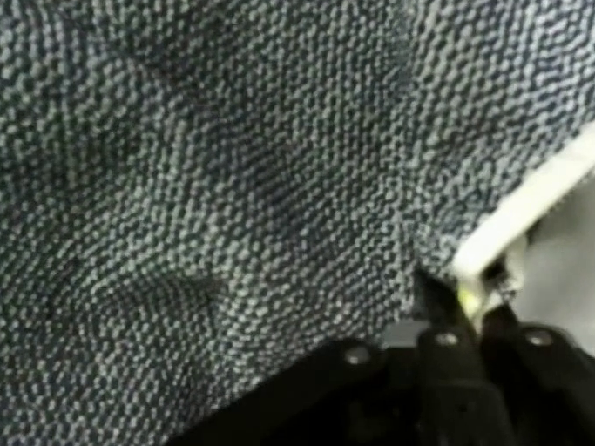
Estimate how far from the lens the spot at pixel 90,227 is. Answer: 17.3 cm from the camera.
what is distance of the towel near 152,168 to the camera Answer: About 17.0 cm.
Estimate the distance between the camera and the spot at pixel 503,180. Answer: The camera is 15.3 cm from the spot at pixel 503,180.
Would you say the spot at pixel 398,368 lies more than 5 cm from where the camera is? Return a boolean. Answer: true
